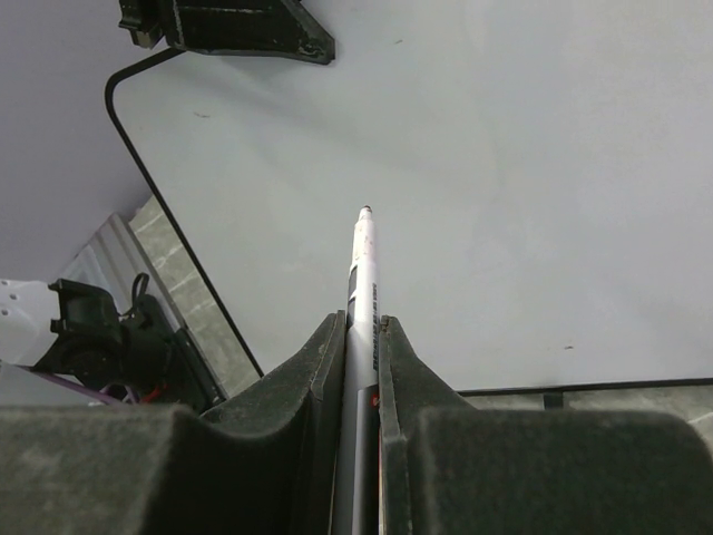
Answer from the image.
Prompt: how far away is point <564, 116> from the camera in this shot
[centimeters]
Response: Approximately 25.7 cm

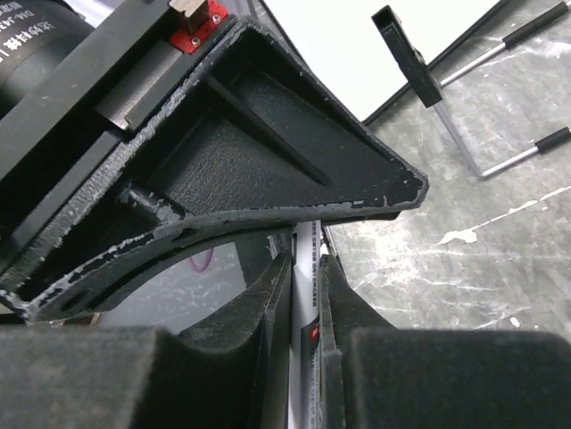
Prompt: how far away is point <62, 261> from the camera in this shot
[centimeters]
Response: Approximately 10.5 cm

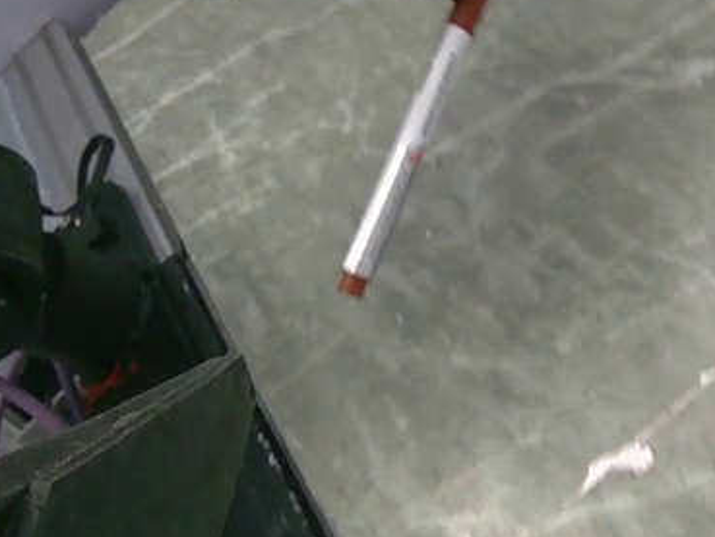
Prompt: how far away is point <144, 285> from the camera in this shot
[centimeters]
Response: Approximately 50.2 cm

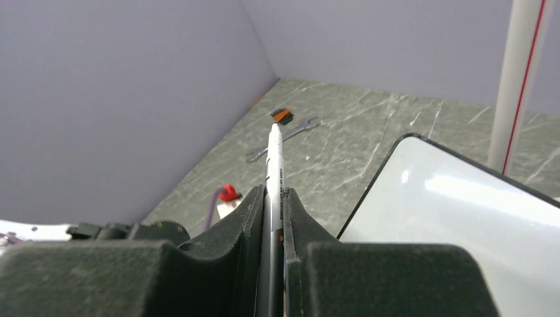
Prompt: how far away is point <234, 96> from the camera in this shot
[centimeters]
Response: Approximately 94.0 cm

